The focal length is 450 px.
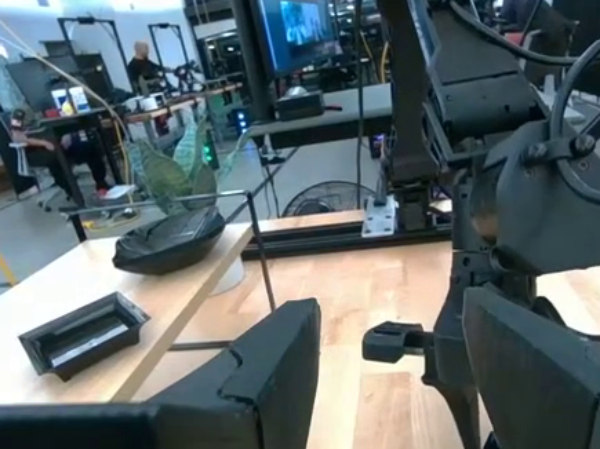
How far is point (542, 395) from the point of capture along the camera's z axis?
6.7 cm

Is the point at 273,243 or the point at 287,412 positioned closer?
the point at 287,412

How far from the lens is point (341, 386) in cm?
42.4

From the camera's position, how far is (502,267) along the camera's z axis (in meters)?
0.24

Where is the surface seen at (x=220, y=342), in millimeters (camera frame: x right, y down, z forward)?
(-93, 139, 539)

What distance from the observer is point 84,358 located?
0.27m

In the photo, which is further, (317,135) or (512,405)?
(317,135)

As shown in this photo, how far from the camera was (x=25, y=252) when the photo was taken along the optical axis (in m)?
3.15

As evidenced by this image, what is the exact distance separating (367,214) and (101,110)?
12.017 feet

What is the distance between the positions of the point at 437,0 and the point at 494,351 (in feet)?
1.01

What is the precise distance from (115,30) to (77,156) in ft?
4.53

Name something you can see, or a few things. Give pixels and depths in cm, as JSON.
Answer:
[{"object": "wavy-rimmed plate", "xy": [167, 238], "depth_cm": 37.3}, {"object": "square plate", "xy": [83, 333], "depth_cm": 27.4}]

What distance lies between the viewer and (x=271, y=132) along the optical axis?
1084 mm

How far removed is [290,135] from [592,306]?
765 mm

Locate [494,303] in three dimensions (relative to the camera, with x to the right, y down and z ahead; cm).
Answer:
(4.1, 1.7, 9.1)

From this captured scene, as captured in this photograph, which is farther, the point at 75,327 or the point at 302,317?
the point at 75,327

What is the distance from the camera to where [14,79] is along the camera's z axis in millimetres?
3806

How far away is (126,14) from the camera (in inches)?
175.55
